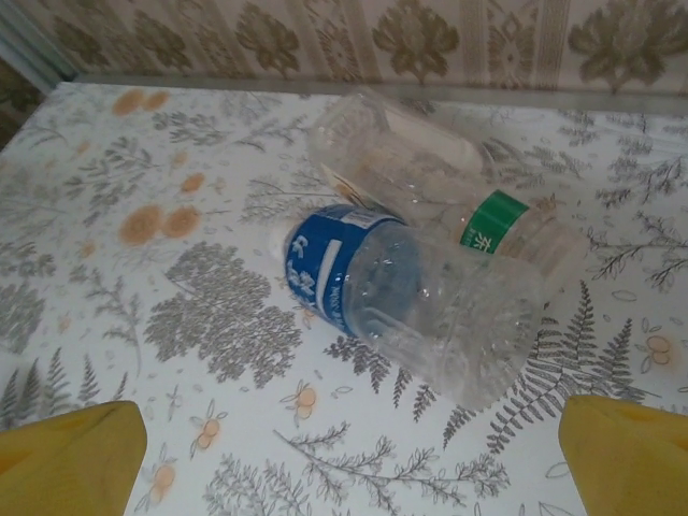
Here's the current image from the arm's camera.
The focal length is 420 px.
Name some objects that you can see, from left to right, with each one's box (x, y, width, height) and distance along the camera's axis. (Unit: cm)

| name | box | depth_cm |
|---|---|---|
| clear plastic bottle | [283, 204, 261, 206] | 18.3 |
| clear plastic bottle | [309, 88, 279, 212] | 29.7 |

